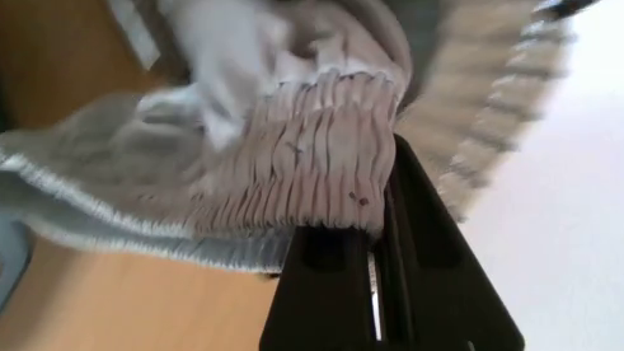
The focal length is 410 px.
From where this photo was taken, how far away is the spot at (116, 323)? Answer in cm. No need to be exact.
That's 65 cm.

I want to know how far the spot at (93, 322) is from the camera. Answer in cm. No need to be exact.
Depth: 64 cm.

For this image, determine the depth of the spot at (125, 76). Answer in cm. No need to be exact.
Close to 56 cm.

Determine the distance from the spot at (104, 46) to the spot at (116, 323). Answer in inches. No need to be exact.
It's about 16 in.

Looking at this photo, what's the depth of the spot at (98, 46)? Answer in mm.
It's roughly 548 mm from the lens.

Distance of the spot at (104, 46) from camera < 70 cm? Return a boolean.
True

